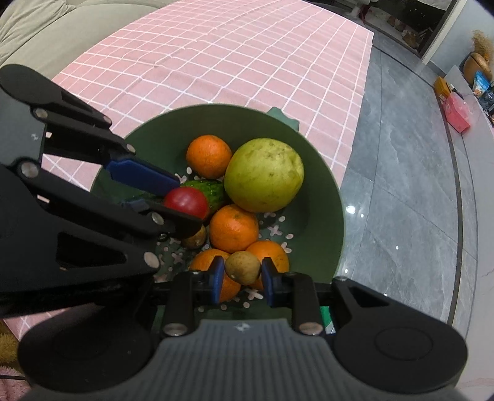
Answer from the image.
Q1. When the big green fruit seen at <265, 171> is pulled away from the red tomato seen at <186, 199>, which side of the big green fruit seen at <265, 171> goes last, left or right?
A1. left

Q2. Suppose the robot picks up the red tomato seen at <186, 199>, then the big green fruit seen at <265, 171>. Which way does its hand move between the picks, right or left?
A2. right

